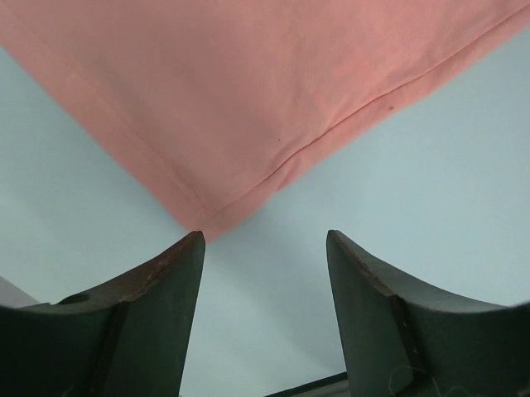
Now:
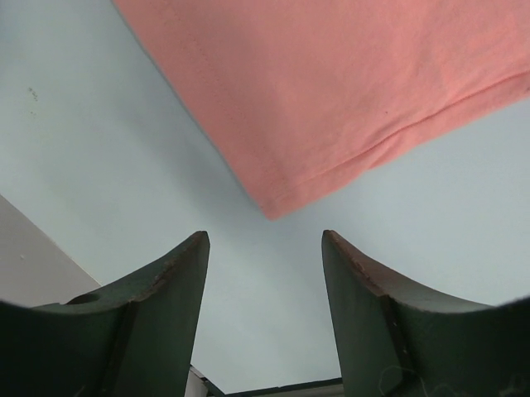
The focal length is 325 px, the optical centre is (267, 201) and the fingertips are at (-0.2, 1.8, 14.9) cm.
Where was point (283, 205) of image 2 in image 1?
[211, 231]
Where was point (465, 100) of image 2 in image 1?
[343, 122]
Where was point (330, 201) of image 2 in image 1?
[250, 223]
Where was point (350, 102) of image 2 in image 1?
[246, 134]
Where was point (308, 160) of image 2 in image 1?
[223, 189]
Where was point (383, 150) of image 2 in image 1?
[285, 173]
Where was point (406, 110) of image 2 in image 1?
[295, 136]
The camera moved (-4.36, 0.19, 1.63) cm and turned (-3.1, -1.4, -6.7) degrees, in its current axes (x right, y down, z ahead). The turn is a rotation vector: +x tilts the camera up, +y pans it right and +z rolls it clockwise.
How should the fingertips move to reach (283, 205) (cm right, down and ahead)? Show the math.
In image 1: (211, 231)
Lens distortion: small
With the camera's turn undone = (211, 231) rotated by (3.1, 1.4, 6.7) degrees = (217, 207)
Parallax in x = 217 - 283 = -66 px
Pixels from centre = 217 - 267 = -50 px
Depth = (focal length * move right - pixels from centre * move ahead) / parallax = (325 * (-4.36) - (-50) * 1.63) / (-66) = (-1417 - (-81.5)) / (-66) = -1335.5 / (-66) = 20.2 cm
Right of the camera = (x - centre x) * depth / focal length = (283 - 267) * 20.2 / 325 = 1.0 cm
Down from the camera = (y - centre y) * depth / focal length = (205 - 201) * 20.2 / 325 = 0.2 cm
From the fingertips = (right, down, depth) - fingertips = (1.0, 0.2, 20.2) - (-0.2, 1.8, 14.9) = (1.2, -1.6, 5.3) cm
Between the fingers? no
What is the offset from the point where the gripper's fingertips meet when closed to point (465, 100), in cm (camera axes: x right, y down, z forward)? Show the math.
In image 1: (343, 122)
Lens distortion: small
With the camera's turn undone = (343, 122) rotated by (3.1, 1.4, 6.7) degrees = (362, 113)
Parallax in x = 362 - 465 = -103 px
Pixels from centre = 362 - 267 = 95 px
Depth = (focal length * move right - pixels from centre * move ahead) / parallax = (325 * (-4.36) - 95 * 1.63) / (-103) = (-1417 - 154.85) / (-103) = -1571.85 / (-103) = 15.3 cm
Right of the camera ~ 9.5 cm
Down from the camera ~ -4.8 cm
From the fingertips = (right, down, depth) - fingertips = (9.5, -4.8, 15.3) - (-0.2, 1.8, 14.9) = (9.7, -6.6, 0.4) cm
Between the fingers? no
